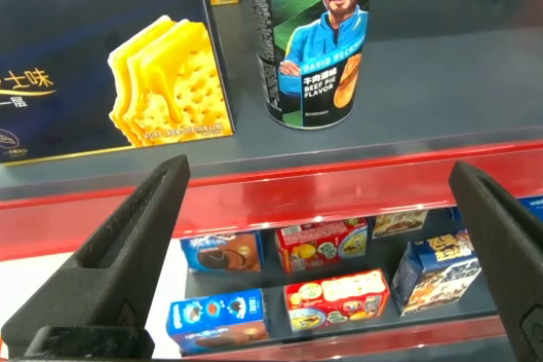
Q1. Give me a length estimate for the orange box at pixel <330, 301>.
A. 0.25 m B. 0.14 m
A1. B

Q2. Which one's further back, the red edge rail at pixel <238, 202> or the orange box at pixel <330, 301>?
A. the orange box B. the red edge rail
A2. A

